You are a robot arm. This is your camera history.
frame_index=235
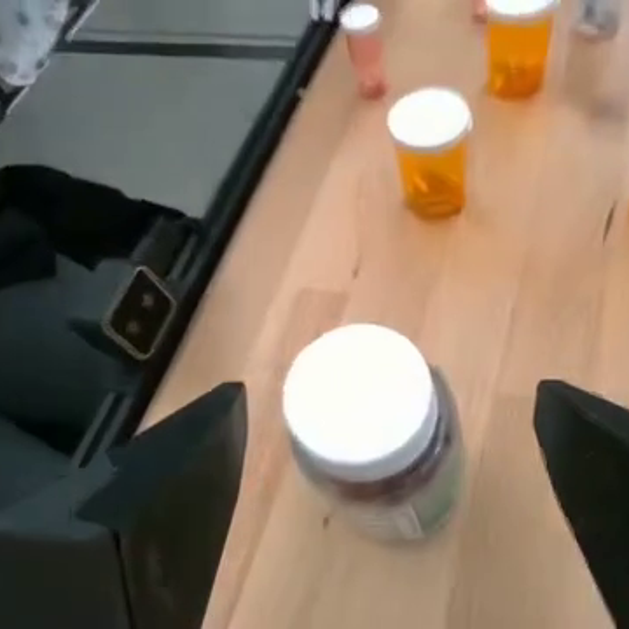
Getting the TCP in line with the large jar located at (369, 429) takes 0.6 cm left and 3.7 cm down.
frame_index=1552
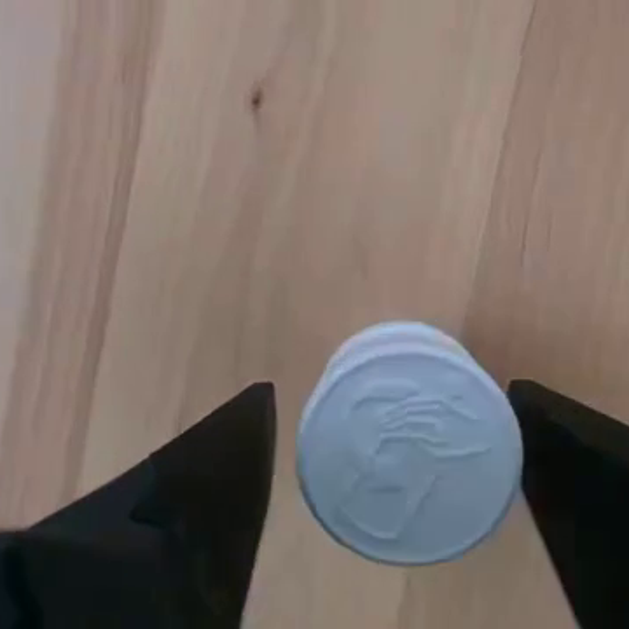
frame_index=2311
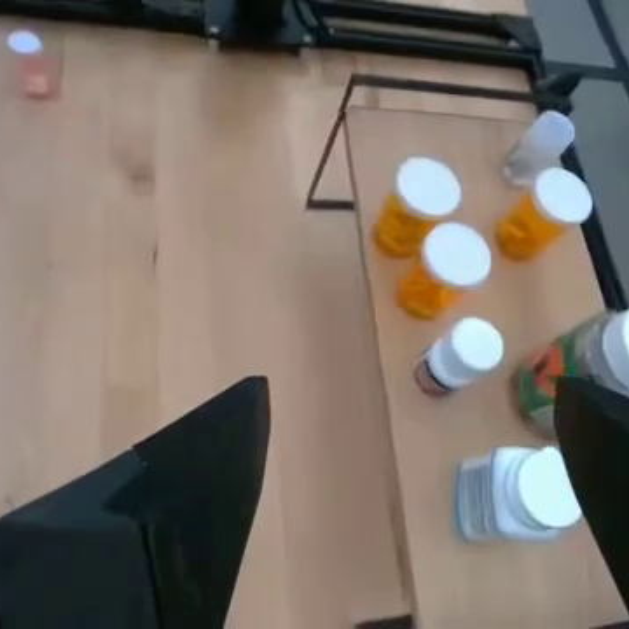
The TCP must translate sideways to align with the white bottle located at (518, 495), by 7.7 cm right.
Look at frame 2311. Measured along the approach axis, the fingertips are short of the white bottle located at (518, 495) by 15.5 cm.
